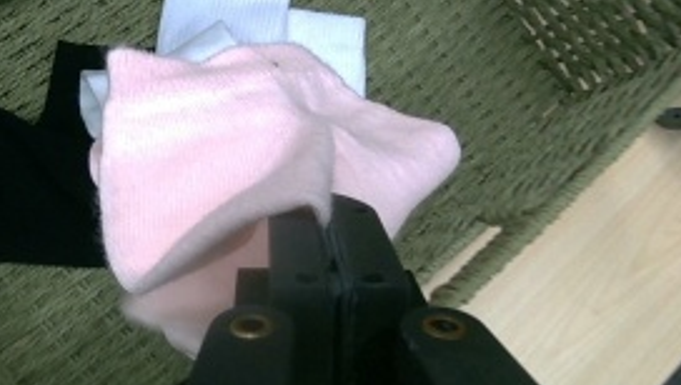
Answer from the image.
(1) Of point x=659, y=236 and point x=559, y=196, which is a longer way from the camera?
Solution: Point x=659, y=236.
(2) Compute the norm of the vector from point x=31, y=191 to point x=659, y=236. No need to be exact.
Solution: 41 cm.
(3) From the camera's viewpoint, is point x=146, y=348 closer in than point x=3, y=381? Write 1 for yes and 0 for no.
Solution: 0
